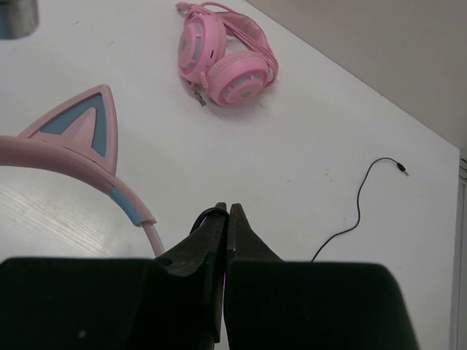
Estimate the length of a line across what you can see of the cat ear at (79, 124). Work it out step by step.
True span ≈ 3.7 cm
Opposite edges: (69, 149), (95, 88)
Apparent span = sqrt((95 - 69)^2 + (149 - 88)^2) = 66 px
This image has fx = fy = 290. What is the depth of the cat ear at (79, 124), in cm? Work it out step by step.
Depth = focal length * true span / apparent span = 290 * 3.7 / 66 = 16.3 cm
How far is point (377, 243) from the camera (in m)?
0.488
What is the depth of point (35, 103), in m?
0.394
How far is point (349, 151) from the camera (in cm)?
56.0
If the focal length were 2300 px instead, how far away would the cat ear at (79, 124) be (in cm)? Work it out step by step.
Depth = focal length * true span / apparent span = 2300 * 3.7 / 66 = 128.9 cm
